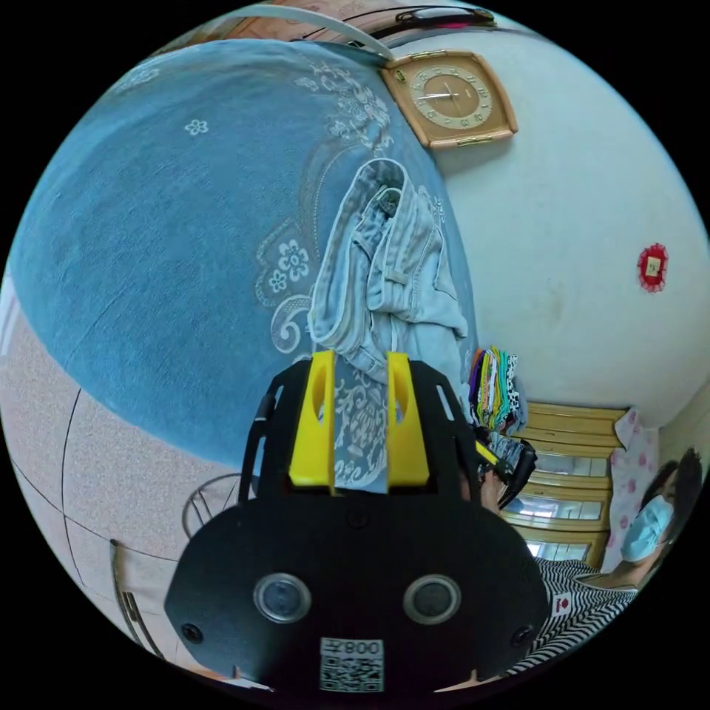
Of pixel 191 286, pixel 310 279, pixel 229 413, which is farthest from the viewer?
pixel 310 279

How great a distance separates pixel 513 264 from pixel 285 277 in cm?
116.2

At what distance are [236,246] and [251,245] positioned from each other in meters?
0.02

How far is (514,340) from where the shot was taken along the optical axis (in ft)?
4.13

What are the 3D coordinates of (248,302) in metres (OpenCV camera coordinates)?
(-0.106, -0.055, 0.178)

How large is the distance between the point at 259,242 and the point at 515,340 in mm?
1637

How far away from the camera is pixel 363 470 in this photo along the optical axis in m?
0.35

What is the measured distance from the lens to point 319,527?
44 millimetres

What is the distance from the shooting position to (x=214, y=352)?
15.8 centimetres

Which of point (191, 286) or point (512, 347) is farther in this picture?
point (512, 347)

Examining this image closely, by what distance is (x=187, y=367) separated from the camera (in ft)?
0.46

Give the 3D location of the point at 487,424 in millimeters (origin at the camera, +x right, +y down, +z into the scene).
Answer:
(814, 404, 1133)

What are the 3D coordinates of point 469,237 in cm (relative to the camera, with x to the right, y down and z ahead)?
(54.9, -61.1, 84.6)

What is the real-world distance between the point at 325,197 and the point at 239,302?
0.19 m

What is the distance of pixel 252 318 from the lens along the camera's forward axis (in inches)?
7.22

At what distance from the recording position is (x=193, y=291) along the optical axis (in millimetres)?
135

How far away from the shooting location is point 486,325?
127.0cm

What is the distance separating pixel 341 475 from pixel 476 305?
1284 millimetres

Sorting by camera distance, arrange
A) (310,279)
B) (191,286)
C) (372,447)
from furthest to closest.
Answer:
(372,447) → (310,279) → (191,286)

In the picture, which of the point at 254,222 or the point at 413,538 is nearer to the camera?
the point at 413,538

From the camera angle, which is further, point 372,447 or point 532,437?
point 532,437

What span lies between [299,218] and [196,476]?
35.34 inches

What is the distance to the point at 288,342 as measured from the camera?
0.22 metres
